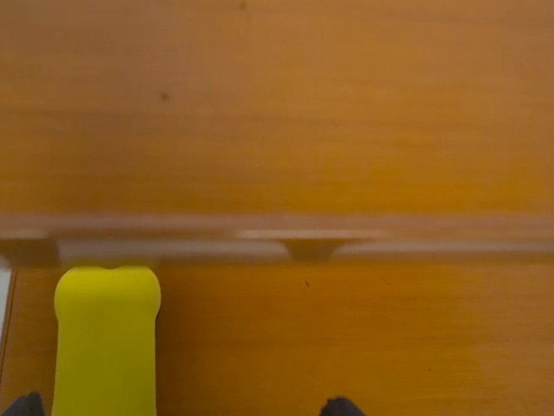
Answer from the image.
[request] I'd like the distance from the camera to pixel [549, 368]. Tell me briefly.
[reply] About 8 inches.
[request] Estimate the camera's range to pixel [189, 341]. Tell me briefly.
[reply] Approximately 6 inches.
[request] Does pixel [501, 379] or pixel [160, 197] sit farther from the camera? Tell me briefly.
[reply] Looks like pixel [501, 379].
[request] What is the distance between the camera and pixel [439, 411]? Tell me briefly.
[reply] Close to 7 inches.
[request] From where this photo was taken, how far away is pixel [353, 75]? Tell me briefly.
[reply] Somewhere near 2 inches.
